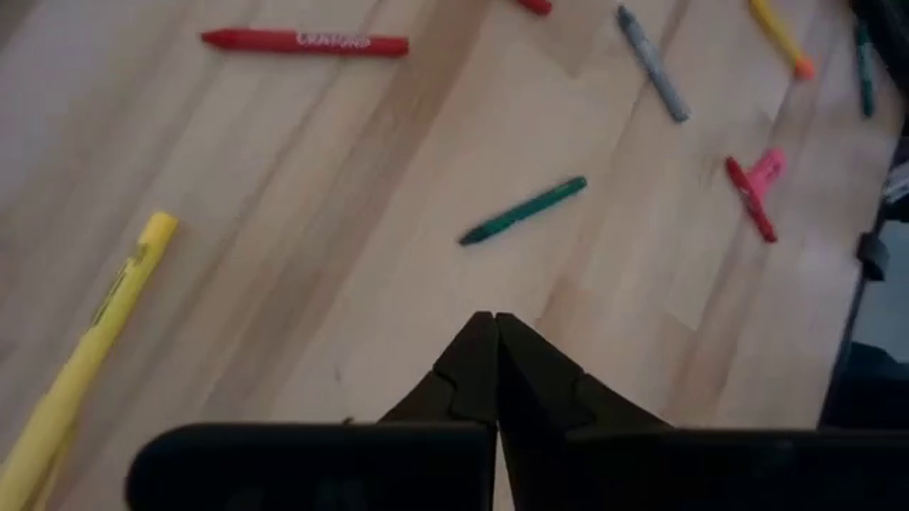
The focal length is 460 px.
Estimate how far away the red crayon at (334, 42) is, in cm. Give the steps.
Physical span ~ 8.7 cm
Endpoints: (200, 37), (408, 46)
Span in pixels = sqrt((408 - 200)**2 + (46 - 37)**2) = 208 px
Depth = focal length * physical span / span in pixels = 460 * 8.7 / 208 = 19.2 cm
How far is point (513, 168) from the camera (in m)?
0.253
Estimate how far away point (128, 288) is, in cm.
16.7
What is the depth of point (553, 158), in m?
0.266
